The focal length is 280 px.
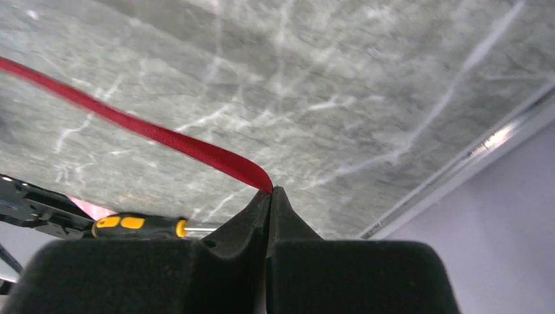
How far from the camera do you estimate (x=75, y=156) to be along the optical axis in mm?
248

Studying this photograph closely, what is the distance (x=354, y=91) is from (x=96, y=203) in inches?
11.59

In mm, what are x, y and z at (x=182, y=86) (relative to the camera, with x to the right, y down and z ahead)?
(-61, -43, 173)

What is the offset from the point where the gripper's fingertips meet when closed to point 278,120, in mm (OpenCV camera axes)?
(3, -41, 30)

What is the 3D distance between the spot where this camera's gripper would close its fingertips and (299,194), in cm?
8.4

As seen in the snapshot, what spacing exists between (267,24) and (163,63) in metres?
0.067

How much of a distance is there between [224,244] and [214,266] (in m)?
0.034

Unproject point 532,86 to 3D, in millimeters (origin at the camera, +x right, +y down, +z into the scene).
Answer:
(121, -33, 136)

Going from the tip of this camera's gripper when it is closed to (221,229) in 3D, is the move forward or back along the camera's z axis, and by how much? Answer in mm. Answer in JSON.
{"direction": "back", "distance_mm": 60}

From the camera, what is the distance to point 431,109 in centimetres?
15.5

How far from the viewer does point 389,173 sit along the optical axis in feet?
0.639

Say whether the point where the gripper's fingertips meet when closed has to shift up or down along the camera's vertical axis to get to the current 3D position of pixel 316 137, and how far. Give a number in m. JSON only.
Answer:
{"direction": "up", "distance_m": 0.030}

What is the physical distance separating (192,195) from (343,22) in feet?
0.639

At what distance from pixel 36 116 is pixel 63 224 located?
0.611 feet

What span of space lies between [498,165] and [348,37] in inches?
5.48

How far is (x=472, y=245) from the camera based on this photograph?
0.198 m

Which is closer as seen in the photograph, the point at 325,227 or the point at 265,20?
the point at 265,20

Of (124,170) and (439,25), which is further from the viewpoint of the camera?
(124,170)

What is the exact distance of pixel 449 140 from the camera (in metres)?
0.167

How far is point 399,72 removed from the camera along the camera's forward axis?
0.469 feet

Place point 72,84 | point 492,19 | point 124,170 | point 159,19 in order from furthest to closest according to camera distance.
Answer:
1. point 124,170
2. point 72,84
3. point 159,19
4. point 492,19

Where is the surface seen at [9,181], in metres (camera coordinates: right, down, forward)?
(-0.295, 0.028, 0.304)

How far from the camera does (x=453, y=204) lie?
0.703ft

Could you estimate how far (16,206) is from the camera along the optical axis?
1.106 feet

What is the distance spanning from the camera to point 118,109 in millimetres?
197

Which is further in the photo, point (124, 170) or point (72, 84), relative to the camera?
point (124, 170)

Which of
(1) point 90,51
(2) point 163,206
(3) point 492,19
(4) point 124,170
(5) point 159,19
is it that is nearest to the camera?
(3) point 492,19
